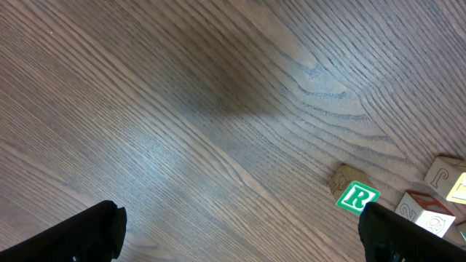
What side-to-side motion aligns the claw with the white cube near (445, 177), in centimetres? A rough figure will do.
Right by 19 centimetres.

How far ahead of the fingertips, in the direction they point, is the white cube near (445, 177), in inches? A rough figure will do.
4 inches.

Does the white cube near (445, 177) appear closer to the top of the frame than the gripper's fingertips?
Yes.

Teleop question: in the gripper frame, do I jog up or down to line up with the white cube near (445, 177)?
Down.

